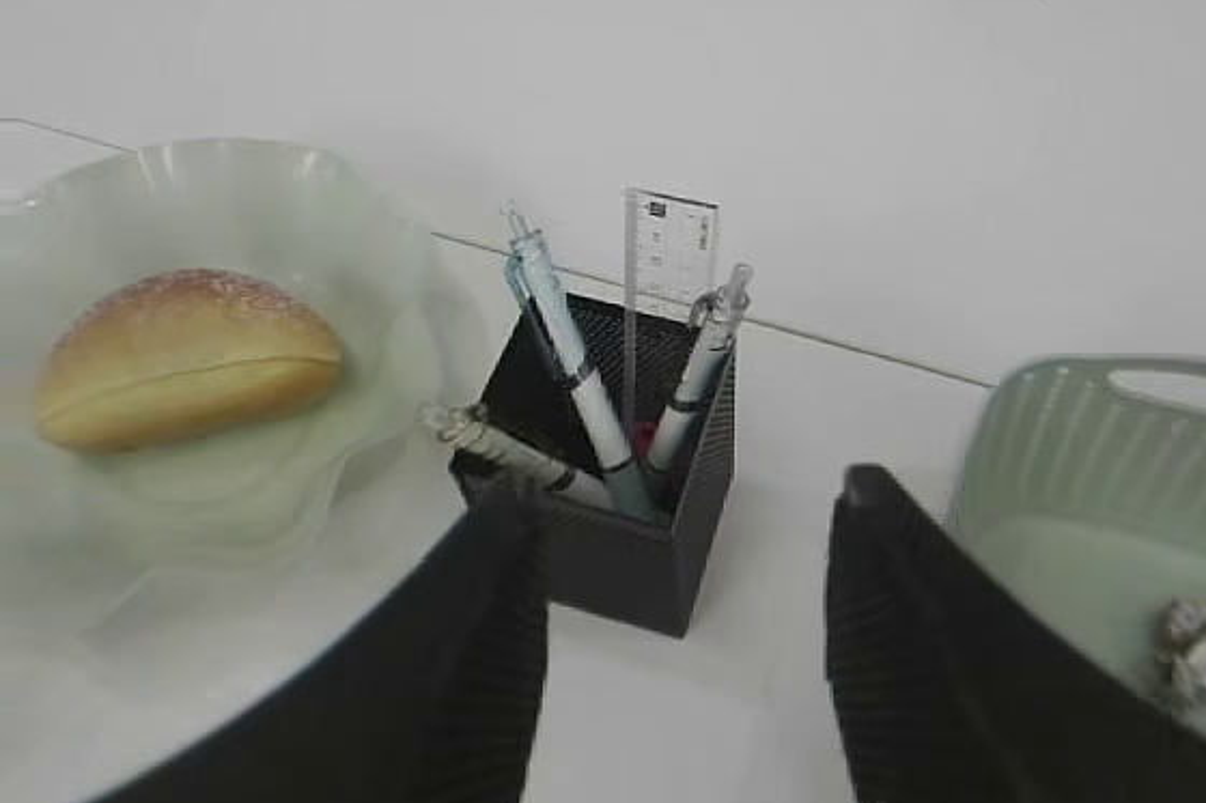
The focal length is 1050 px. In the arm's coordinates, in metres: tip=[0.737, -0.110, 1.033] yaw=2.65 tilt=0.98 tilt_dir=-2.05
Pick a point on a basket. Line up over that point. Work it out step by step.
Basket: at (1112, 500)
Where the gripper would land: (696, 787)
Gap right in the image ≈ 0.161 m
Gap up in the image ≈ 0.094 m
Image right, in the arm's axes = (cos(yaw), sin(yaw)) = (cos(2.65), sin(2.65)) = (-0.882, 0.472)
Image up, in the arm's axes = (-sin(yaw), cos(yaw)) = (-0.472, -0.882)
Move = gap right × image right + gap up × image up = 0.161 × (-0.882, 0.472) + 0.094 × (-0.472, -0.882) = (-0.186, -0.007) m
Goal = tip + move = (0.737, -0.110) + (-0.186, -0.007) = (0.551, -0.117) m
Length of the move = √((-0.186)² + (-0.007)²) = 0.186 m
Lined up before the move (within 0.02 m)? 0.186 ≥ 0.02, so no
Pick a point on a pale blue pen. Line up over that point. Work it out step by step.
Pale blue pen: at (533, 280)
Where the gripper would land: (696, 787)
Gap right in the image ≈ -0.050 m
Gap up in the image ≈ 0.139 m
Image right, in the arm's axes = (cos(yaw), sin(yaw)) = (cos(2.65), sin(2.65)) = (-0.882, 0.472)
Image up, in the arm's axes = (-sin(yaw), cos(yaw)) = (-0.472, -0.882)
Move = gap right × image right + gap up × image up = -0.050 × (-0.882, 0.472) + 0.139 × (-0.472, -0.882) = (-0.022, -0.146) m
Goal = tip + move = (0.737, -0.110) + (-0.022, -0.146) = (0.715, -0.256) m
Length of the move = √((-0.022)² + (-0.146)²) = 0.148 m
Lined up before the move (within 0.02 m)? 0.148 ≥ 0.02, so no
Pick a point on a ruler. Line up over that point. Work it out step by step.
Ruler: at (672, 231)
Where the gripper would land: (696, 787)
Gap right in the image ≈ -0.003 m
Gap up in the image ≈ 0.140 m
Image right, in the arm's axes = (cos(yaw), sin(yaw)) = (cos(2.65), sin(2.65)) = (-0.882, 0.472)
Image up, in the arm's axes = (-sin(yaw), cos(yaw)) = (-0.472, -0.882)
Move = gap right × image right + gap up × image up = -0.003 × (-0.882, 0.472) + 0.140 × (-0.472, -0.882) = (-0.063, -0.125) m
Goal = tip + move = (0.737, -0.110) + (-0.063, -0.125) = (0.674, -0.235) m
Length of the move = √((-0.063)² + (-0.125)²) = 0.140 m
Lined up before the move (within 0.02 m)? 0.140 ≥ 0.02, so no
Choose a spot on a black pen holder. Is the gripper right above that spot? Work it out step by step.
Black pen holder: at (619, 567)
Where the gripper would land: (696, 787)
Gap right in the image ≈ -0.025 m
Gap up in the image ≈ 0.061 m
Image right, in the arm's axes = (cos(yaw), sin(yaw)) = (cos(2.65), sin(2.65)) = (-0.882, 0.472)
Image up, in the arm's axes = (-sin(yaw), cos(yaw)) = (-0.472, -0.882)
Move = gap right × image right + gap up × image up = -0.025 × (-0.882, 0.472) + 0.061 × (-0.472, -0.882) = (-0.007, -0.066) m
Goal = tip + move = (0.737, -0.110) + (-0.007, -0.066) = (0.730, -0.176) m
Length of the move = √((-0.007)² + (-0.066)²) = 0.066 m
Lined up (within 0.02 m)? 0.066 ≥ 0.02, so no
